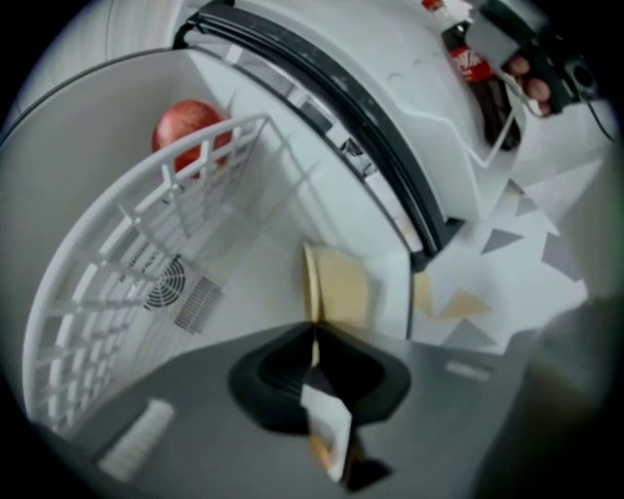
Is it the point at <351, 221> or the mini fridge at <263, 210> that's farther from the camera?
The mini fridge at <263, 210>.
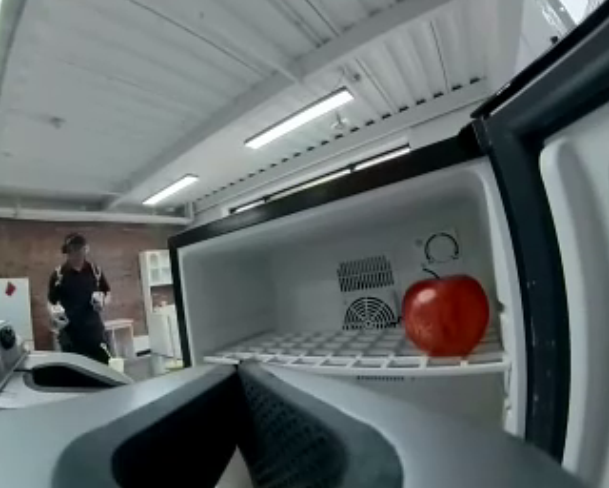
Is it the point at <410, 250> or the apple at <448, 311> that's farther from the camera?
The point at <410, 250>.
